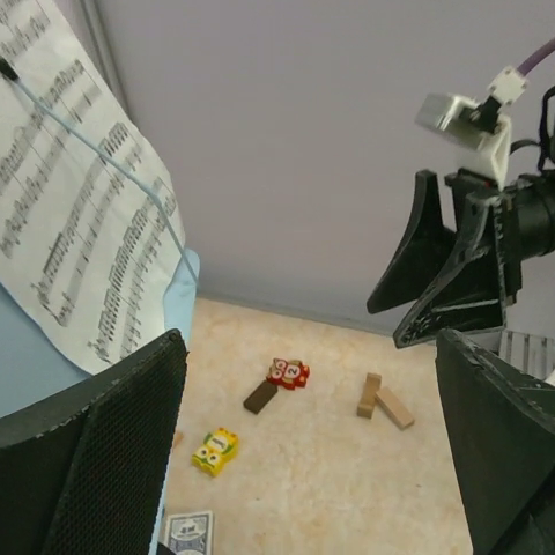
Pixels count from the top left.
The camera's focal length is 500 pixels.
Measured along the approach axis, the fingertips are short of the rack page at <32, 197> by five inches.
The arm's lateral step to align the jaws with the rack page at <32, 197> is six inches to the left.
